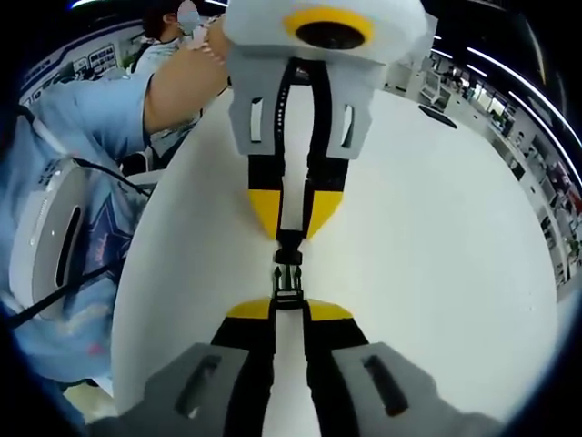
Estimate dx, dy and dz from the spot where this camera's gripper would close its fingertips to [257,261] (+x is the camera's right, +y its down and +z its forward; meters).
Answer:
(-0.036, -0.021, 0.016)

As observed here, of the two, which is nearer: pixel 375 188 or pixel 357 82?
pixel 357 82

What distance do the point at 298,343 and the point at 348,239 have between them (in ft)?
0.31

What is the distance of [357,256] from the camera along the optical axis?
0.15m

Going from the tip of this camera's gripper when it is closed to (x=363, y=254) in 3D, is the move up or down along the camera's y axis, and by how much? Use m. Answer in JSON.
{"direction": "up", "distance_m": 0.023}

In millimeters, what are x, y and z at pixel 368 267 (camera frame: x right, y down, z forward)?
(65, 42, 145)

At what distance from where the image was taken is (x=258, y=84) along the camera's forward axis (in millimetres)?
80

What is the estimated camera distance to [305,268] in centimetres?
14.3

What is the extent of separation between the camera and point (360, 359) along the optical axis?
0.05 meters

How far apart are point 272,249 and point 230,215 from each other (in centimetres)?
5.0

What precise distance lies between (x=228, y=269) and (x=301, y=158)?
14.5 cm

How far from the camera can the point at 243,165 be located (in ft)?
0.67

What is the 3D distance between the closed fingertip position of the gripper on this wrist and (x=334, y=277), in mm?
27

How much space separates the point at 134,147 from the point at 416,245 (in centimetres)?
38.3

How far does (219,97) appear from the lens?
0.33 metres

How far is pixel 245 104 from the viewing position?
0.09 meters

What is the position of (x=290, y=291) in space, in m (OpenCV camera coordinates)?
(0.000, 0.053, 0.128)

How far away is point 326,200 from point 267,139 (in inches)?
2.08

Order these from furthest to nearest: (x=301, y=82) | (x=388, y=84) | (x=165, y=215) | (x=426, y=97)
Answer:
(x=388, y=84) → (x=426, y=97) → (x=301, y=82) → (x=165, y=215)

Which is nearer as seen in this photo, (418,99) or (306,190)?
(306,190)

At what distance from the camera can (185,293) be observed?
0.12 metres

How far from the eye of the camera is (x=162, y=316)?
11.0 cm

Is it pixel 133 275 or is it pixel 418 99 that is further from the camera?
pixel 418 99

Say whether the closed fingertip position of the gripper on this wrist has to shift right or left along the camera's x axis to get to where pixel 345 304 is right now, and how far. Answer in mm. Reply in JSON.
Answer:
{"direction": "right", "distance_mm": 29}

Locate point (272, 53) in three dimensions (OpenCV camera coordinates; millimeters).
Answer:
(-9, -79, 68)

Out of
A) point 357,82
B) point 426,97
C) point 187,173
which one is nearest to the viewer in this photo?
point 357,82
